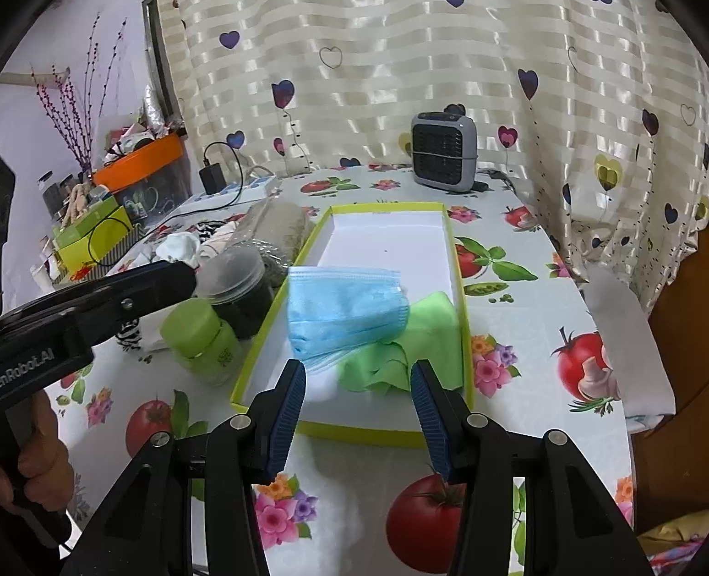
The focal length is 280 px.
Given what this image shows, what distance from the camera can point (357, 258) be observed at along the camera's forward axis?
318mm

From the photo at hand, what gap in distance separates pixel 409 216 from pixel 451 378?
0.771ft

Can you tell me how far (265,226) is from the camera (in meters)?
0.284

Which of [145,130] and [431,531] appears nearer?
[431,531]

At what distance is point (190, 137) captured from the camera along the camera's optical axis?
1.923 ft

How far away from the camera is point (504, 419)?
0.157 metres

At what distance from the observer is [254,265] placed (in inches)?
9.19

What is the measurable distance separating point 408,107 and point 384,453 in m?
0.585

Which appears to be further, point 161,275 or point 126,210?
point 126,210

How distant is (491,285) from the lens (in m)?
0.257

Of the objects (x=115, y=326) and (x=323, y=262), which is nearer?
(x=115, y=326)

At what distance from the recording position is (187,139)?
0.617m

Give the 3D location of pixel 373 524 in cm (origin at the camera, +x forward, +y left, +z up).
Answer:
(12.1, -1.1, -13.7)

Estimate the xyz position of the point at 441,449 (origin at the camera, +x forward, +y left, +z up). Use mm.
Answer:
(72, -26, -49)

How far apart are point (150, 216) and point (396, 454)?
804 mm

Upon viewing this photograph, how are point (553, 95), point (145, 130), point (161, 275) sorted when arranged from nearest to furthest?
point (161, 275)
point (553, 95)
point (145, 130)

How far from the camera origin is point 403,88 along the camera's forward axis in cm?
45.8

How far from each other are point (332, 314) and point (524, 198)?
58.3 centimetres

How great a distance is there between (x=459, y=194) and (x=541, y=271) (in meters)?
0.231

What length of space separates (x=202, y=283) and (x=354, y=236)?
7.71 inches

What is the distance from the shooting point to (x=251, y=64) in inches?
17.64

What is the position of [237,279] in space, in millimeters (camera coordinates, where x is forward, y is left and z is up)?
(223, 98, 7)

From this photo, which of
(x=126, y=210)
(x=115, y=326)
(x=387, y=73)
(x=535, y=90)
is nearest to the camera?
(x=115, y=326)
